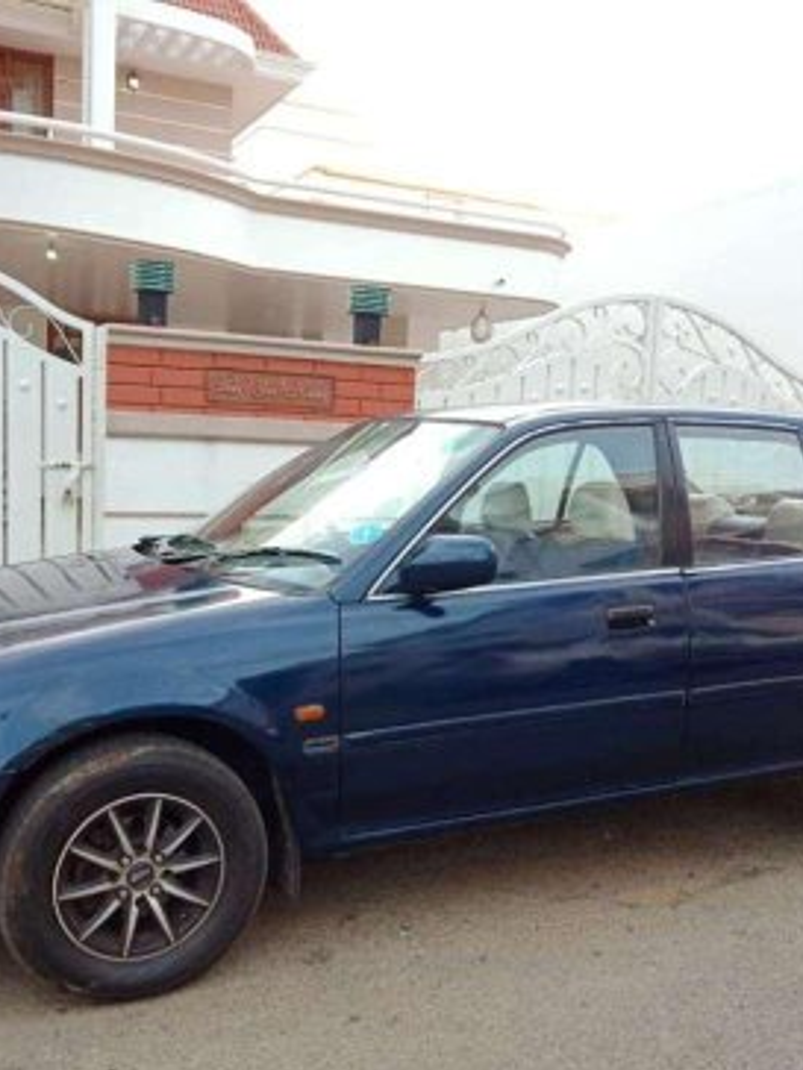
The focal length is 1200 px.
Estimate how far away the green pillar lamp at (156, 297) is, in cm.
651.6
